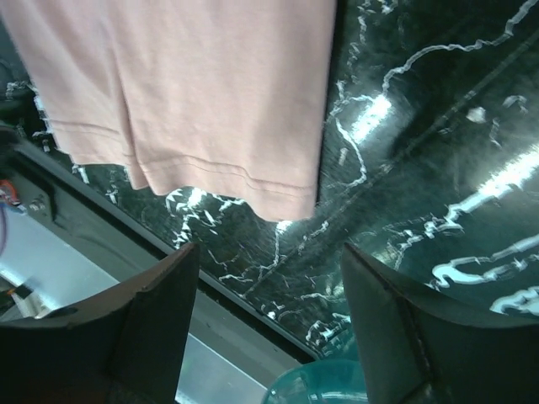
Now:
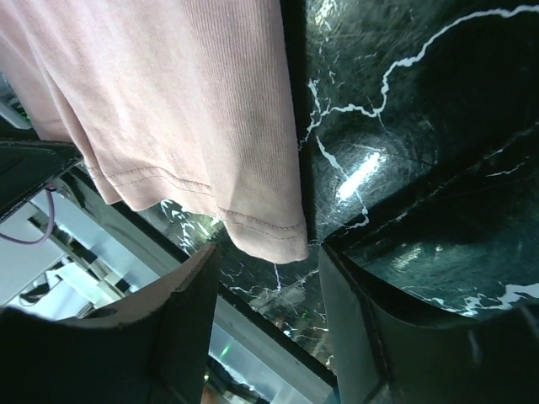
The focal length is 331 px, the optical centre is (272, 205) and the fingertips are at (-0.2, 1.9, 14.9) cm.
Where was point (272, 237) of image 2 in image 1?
[293, 197]
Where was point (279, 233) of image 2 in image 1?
[300, 192]
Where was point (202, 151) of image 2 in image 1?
[249, 132]
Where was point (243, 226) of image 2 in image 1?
[270, 192]
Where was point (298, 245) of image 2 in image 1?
[310, 203]
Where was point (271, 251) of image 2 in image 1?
[289, 210]
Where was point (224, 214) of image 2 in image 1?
[255, 183]
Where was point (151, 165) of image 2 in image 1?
[182, 154]
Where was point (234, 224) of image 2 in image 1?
[262, 191]
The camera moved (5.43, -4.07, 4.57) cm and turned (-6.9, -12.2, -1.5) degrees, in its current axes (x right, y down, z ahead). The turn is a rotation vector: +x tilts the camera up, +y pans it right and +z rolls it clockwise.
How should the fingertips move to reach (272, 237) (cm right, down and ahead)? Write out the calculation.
Match in image 1: (293, 197)
Lens distortion: small
With the camera's turn undone = (293, 197) rotated by (6.9, 12.2, 1.5) degrees = (367, 157)
Shift in x = 367 - 272 = 95 px
Pixels from centre = 367 - 272 = 95 px
Depth = (focal length · move right - pixels from centre · move ahead) / shift = (331 · 5.43 - 95 · 4.57) / 95 = (1797.33 - 434.15) / 95 = 1363.18 / 95 = 14.3 cm
Right of the camera = (x - centre x) · depth / focal length = (272 - 272) · 14.3 / 331 = 0.0 cm
Down from the camera = (y - centre y) · depth / focal length = (237 - 205) · 14.3 / 331 = 1.4 cm
Offset = (right, down, depth) - fingertips = (0.0, 1.4, 14.3) - (-0.2, 1.9, 14.9) = (0.2, -0.5, -0.6) cm
Would the fingertips close on that exact spot? yes
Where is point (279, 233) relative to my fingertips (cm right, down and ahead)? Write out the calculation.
Match in image 1: (300, 192)
Lens distortion: small
With the camera's turn undone = (300, 192) rotated by (6.9, 12.2, 1.5) degrees = (375, 152)
Shift in x = 375 - 279 = 96 px
Pixels from centre = 375 - 272 = 103 px
Depth = (focal length · move right - pixels from centre · move ahead) / shift = (331 · 5.43 - 103 · 4.57) / 96 = (1797.33 - 470.71) / 96 = 1326.62 / 96 = 13.8 cm
Right of the camera = (x - centre x) · depth / focal length = (279 - 272) · 13.8 / 331 = 0.3 cm
Down from the camera = (y - centre y) · depth / focal length = (233 - 205) · 13.8 / 331 = 1.2 cm
Offset = (right, down, depth) - fingertips = (0.3, 1.2, 13.8) - (-0.2, 1.9, 14.9) = (0.5, -0.7, -1.1) cm
Would the fingertips close on that exact spot? maybe
